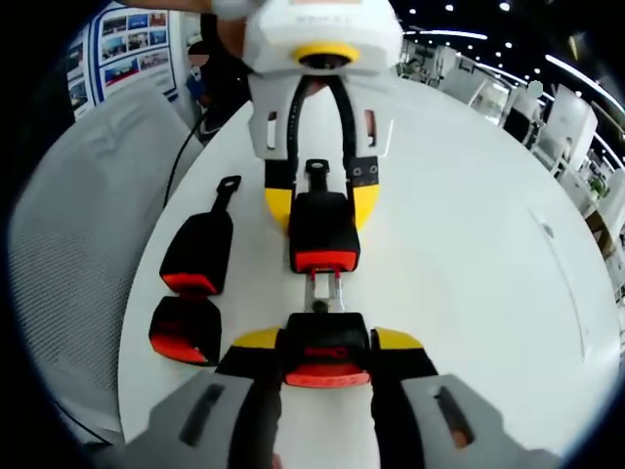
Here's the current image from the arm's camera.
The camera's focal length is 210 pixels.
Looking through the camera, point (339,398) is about 10.3 centimetres away.
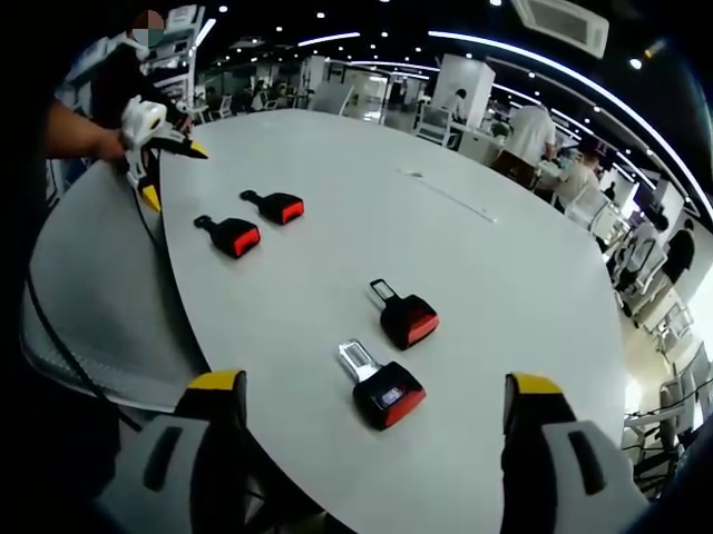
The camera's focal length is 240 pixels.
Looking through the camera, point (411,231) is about 39.0 centimetres away.
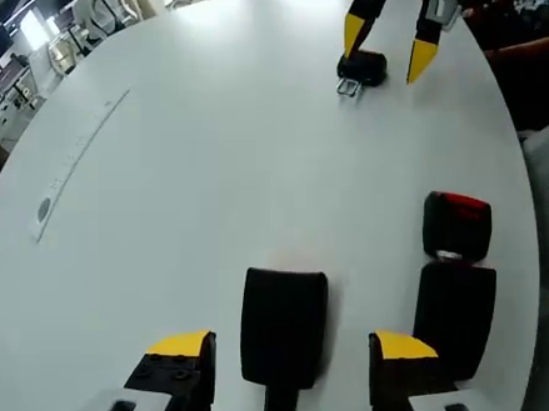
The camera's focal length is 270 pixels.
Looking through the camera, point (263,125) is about 25.9 centimetres away.
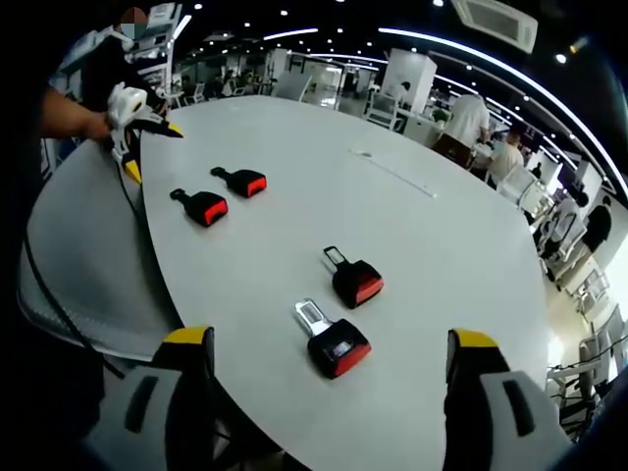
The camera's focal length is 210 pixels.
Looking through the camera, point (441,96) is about 395.8 centimetres away.
